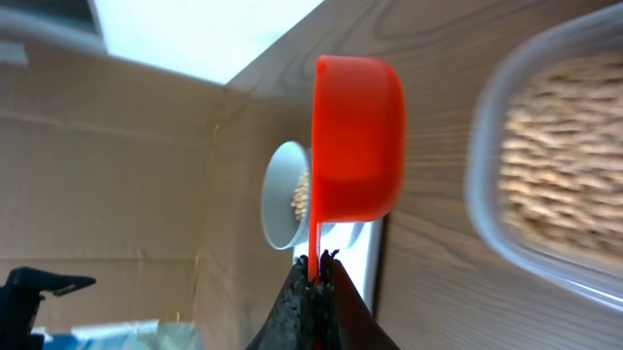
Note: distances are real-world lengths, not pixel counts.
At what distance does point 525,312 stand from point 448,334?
0.218 feet

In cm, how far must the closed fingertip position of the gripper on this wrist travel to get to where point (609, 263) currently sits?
13.0

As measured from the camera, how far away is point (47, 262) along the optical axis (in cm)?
88.5

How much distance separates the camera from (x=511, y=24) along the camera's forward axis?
9.44 inches

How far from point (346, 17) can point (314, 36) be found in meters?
0.09

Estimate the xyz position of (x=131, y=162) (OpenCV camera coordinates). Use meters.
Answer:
(-0.550, -0.033, 0.978)

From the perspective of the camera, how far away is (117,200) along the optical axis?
96.3 cm

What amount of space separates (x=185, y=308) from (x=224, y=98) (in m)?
0.72

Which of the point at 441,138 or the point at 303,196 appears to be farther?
the point at 303,196

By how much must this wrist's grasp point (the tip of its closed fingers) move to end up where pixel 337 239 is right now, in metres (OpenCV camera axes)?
(0.031, 0.037, 0.247)

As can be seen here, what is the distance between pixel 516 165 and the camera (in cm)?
16.5

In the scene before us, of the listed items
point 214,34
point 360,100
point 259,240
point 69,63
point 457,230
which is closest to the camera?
point 360,100

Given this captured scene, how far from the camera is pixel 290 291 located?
0.259 ft

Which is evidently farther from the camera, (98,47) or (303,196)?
(98,47)

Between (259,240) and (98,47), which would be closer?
(259,240)

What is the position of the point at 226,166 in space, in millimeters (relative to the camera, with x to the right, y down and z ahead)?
(-238, -19, 915)

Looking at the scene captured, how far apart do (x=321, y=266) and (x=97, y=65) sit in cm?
110.3

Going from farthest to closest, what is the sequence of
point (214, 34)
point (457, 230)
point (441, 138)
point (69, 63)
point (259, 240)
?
point (69, 63), point (214, 34), point (259, 240), point (441, 138), point (457, 230)

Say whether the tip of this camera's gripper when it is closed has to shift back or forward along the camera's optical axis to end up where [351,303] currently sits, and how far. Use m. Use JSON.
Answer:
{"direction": "back", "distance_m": 0.026}

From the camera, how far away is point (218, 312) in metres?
0.80

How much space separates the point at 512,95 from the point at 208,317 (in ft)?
3.00

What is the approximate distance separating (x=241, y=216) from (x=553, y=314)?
0.62 meters

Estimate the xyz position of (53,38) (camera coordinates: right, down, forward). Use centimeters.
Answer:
(-71.5, -37.9, 87.6)

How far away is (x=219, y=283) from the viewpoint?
0.83 m

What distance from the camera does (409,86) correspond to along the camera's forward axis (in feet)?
1.07

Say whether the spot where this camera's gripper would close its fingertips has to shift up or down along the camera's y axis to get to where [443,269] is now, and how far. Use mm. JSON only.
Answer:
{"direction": "down", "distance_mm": 46}

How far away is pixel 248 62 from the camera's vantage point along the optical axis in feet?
2.77
